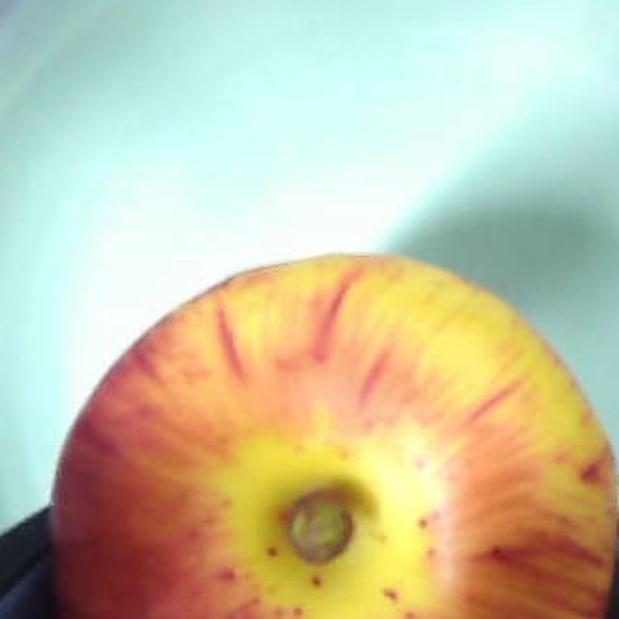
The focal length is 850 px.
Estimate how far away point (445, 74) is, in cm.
16.8
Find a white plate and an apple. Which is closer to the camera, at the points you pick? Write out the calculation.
White plate: pixel (578, 97), depth ≈ 16.3 cm
Apple: pixel (337, 485), depth ≈ 8.7 cm
Compare the depths: 8.7 < 16.3
Closer to the camera: apple
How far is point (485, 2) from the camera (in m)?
0.17
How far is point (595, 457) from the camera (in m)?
0.09
